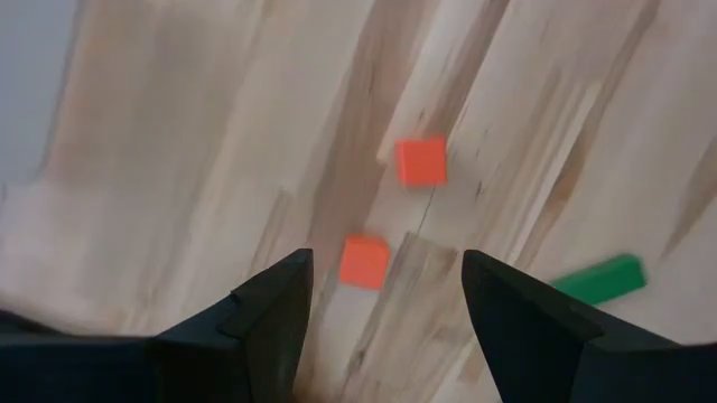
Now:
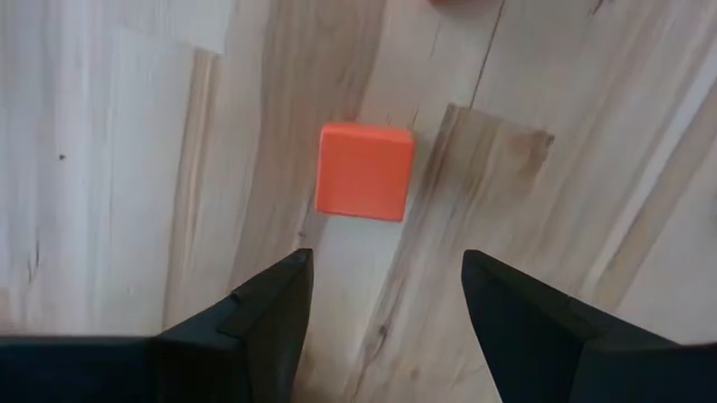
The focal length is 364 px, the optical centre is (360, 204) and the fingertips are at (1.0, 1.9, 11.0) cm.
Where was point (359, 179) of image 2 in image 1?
[362, 267]
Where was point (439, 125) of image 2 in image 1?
[401, 242]
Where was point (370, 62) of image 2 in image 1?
[370, 207]
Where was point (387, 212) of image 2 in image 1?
[373, 283]
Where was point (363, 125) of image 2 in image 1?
[364, 238]
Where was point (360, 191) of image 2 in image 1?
[362, 273]
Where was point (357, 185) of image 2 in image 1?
[361, 270]
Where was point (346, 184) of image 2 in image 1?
[356, 269]
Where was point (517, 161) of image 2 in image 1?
[440, 263]
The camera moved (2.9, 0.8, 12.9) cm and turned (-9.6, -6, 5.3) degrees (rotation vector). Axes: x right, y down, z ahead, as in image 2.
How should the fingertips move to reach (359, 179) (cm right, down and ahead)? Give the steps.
Same point in image 1: (362, 267)
Lens distortion: small
Without the rotation = (362, 267) rotated by (9.6, 6, -5.3) degrees = (403, 203)
Parallax in x = 403 − 359 = 44 px
Pixels from centre = 403 − 360 = 43 px
Depth = (focal length × move right − pixels from centre × move ahead) ÷ parallax = (364 × 2.9 − 43 × 12.9) ÷ 44 = (1055.6 − 554.7) ÷ 44 = 500.9 ÷ 44 = 11.4 cm
Right of the camera = (x − centre x) × depth ÷ focal length = (359 − 360) × 11.4 ÷ 364 = 0.0 cm
Down from the camera = (y − centre y) × depth ÷ focal length = (179 − 204) × 11.4 ÷ 364 = -0.8 cm
Offset = (right, down, depth) − fingertips = (0.0, -0.8, 11.4) − (1.0, 1.9, 11.0) = (-1.0, -2.7, 0.4) cm
Between the fingers? no
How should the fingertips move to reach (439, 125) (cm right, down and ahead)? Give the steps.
Same point in image 1: (401, 242)
Lens distortion: small
Without the rotation = (401, 242) rotated by (9.6, 6, -5.3) degrees = (441, 175)
Parallax in y = 175 − 125 = 50 px
Pixels from centre = 175 − 204 = -29 px
Depth = (focal length × move down − pixels from centre × move ahead) ÷ parallax = (364 × 0.8 − (-29) × 12.9) ÷ 50 = (291.2 − (-374.1)) ÷ 50 = 665.3 ÷ 50 = 13.3 cm
Right of the camera = (x − centre x) × depth ÷ focal length = (439 − 360) × 13.3 ÷ 364 = 2.9 cm
Down from the camera = (y − centre y) × depth ÷ focal length = (125 − 204) × 13.3 ÷ 364 = -2.9 cm
Offset = (right, down, depth) − fingertips = (2.9, -2.9, 13.3) − (1.0, 1.9, 11.0) = (1.9, -4.8, 2.3) cm
Between the fingers? no
